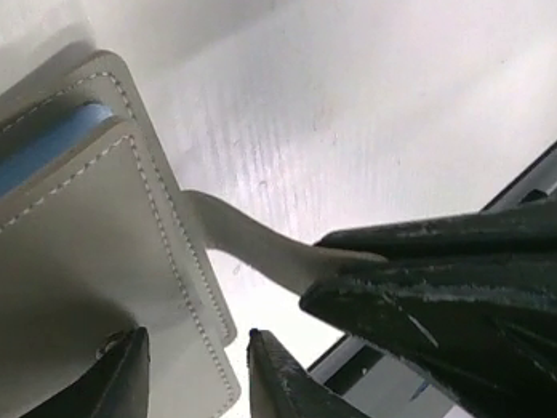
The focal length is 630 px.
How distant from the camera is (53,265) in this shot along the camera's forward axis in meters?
0.123

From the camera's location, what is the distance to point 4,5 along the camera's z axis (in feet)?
0.366

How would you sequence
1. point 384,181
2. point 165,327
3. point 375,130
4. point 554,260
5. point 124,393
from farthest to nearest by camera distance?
point 384,181, point 375,130, point 165,327, point 554,260, point 124,393

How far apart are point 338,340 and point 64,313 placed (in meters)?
0.175

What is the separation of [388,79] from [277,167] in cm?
5.1

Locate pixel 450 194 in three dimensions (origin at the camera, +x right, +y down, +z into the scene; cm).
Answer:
(7.6, -0.6, 29.9)

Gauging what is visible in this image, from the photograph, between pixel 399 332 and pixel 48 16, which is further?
pixel 399 332

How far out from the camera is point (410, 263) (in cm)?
13.6

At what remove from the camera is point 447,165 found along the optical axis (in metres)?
0.282

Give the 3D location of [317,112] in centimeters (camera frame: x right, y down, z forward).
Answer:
(1.1, -2.8, 19.4)

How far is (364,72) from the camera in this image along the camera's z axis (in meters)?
0.202

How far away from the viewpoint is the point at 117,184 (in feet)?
0.417

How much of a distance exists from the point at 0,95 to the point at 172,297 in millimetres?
63

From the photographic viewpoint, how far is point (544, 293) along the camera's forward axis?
0.405 feet

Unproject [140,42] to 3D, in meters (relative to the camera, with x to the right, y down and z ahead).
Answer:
(-0.030, -0.036, 0.136)

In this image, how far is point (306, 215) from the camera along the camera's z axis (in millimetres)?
215

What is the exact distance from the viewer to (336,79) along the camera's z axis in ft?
0.635

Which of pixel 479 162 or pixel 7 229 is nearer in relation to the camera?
pixel 7 229

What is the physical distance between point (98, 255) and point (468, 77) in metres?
0.182

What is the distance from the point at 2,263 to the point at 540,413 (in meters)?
0.120

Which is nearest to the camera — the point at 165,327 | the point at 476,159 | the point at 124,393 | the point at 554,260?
the point at 124,393

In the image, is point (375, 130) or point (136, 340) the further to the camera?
point (375, 130)

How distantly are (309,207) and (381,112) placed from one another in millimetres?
40
